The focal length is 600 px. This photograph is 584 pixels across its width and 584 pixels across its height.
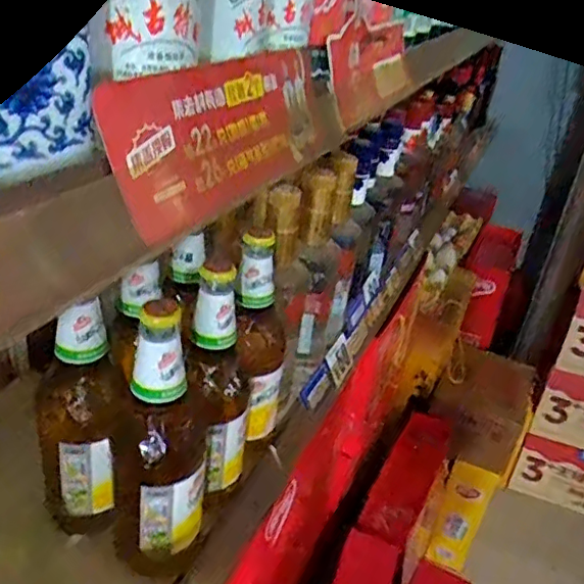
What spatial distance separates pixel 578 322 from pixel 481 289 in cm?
23.9

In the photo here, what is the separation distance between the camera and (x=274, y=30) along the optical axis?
366 mm

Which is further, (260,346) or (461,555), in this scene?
(461,555)

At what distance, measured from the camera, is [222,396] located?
49.6 centimetres

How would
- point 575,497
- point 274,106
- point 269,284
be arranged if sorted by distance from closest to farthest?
1. point 274,106
2. point 269,284
3. point 575,497

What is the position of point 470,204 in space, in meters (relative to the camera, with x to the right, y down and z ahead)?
(0.478, -0.234, 1.598)

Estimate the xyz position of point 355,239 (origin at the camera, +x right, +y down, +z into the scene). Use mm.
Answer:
(81, -67, 759)

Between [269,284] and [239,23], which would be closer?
[239,23]

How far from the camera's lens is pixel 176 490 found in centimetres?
44.2

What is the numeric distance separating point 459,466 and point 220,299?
117.4 centimetres

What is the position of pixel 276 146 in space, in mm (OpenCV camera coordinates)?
(-9, -86, 351)

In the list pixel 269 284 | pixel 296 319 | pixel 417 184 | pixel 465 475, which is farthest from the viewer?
pixel 465 475

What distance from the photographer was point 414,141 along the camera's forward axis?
1.00 m

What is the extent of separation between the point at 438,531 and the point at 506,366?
0.46 m

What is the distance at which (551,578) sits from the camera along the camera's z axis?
5.230 ft

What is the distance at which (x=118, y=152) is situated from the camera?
23.7 cm

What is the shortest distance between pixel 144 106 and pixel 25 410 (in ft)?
1.20

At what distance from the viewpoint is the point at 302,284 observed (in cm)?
67.5

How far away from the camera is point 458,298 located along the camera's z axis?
142.8 cm

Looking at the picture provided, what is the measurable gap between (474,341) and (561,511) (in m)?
0.54

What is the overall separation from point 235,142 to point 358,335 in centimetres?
55.9

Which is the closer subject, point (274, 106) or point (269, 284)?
point (274, 106)

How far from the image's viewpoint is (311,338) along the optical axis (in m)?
0.73
